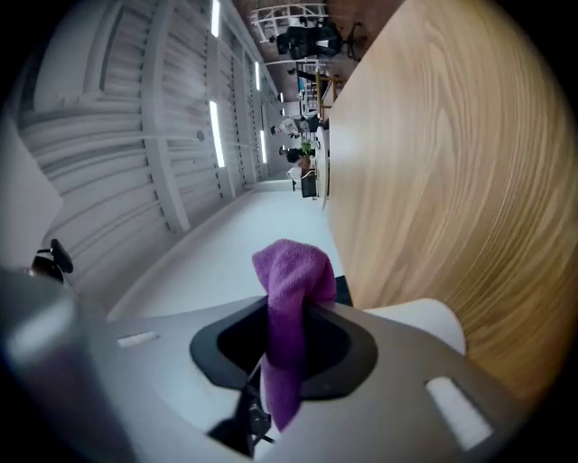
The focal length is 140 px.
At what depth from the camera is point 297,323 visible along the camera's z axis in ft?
0.273

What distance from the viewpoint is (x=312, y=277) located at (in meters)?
0.094

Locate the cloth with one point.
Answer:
(291, 271)

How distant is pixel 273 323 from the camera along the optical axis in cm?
8.3

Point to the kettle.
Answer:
(424,318)

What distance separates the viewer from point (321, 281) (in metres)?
0.102

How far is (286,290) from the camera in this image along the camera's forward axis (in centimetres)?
8.9
